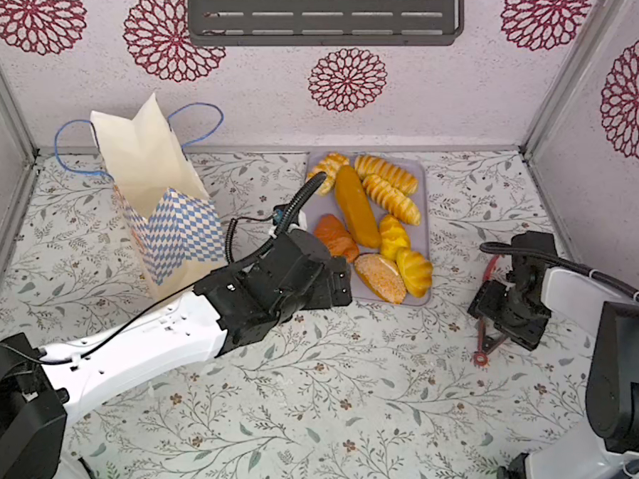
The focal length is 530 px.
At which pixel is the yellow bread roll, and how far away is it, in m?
(416, 273), 0.966 m
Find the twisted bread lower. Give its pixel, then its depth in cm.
(400, 205), 106.4 cm
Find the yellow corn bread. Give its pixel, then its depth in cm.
(393, 239), 103.5 cm
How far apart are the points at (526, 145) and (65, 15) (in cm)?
106.3
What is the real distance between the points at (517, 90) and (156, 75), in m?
0.791
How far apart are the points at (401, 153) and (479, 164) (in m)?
0.176
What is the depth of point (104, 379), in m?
0.462
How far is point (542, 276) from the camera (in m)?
0.699
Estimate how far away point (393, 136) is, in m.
1.274
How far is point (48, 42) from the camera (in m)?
1.064
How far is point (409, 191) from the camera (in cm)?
112.7
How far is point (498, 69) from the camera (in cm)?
112.7
